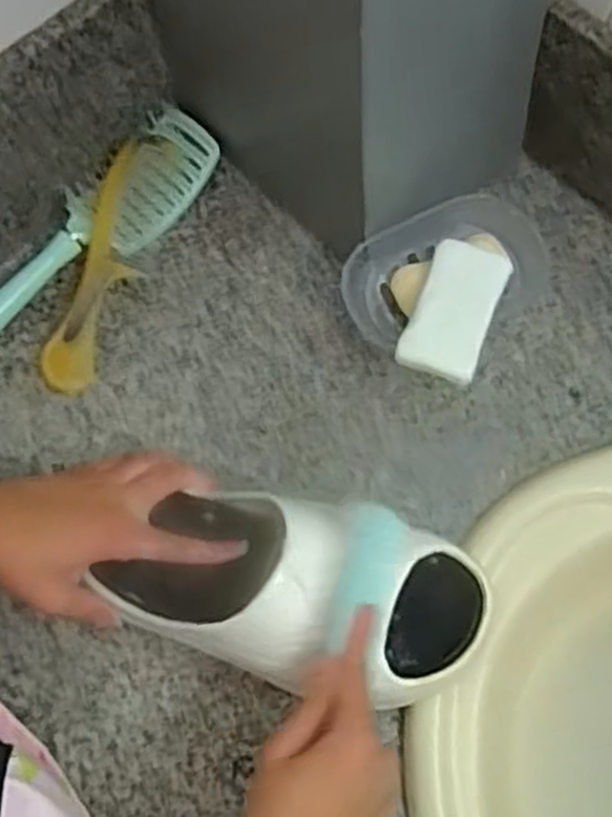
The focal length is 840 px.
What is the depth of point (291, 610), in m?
0.492
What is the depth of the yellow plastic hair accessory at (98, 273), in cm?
66.3
